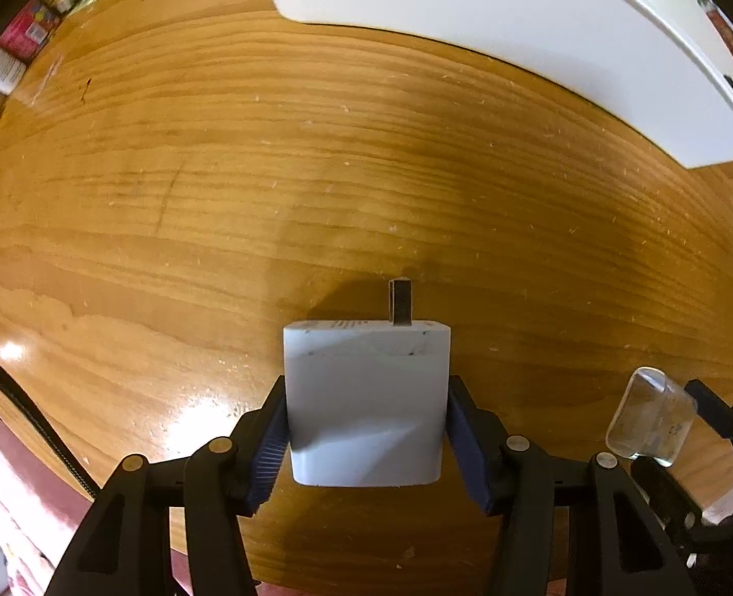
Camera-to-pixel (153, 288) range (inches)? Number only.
5.4
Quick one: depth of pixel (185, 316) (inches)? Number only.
5.4
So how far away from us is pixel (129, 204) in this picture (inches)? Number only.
5.3
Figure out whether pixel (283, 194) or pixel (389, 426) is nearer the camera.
pixel (389, 426)
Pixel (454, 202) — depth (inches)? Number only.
5.4
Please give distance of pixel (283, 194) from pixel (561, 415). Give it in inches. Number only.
7.2
